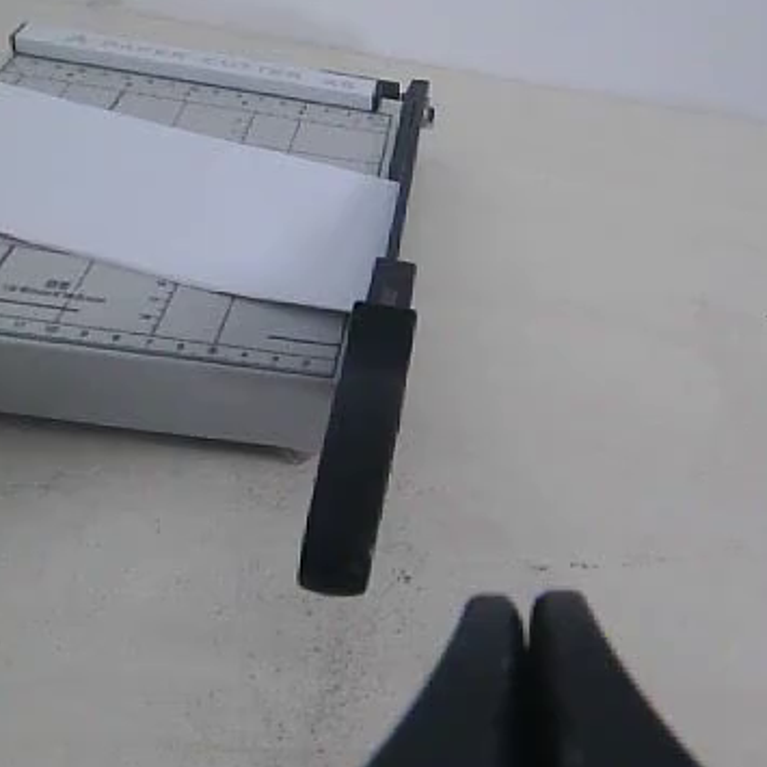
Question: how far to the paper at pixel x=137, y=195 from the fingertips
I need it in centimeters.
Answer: 34.7 cm.

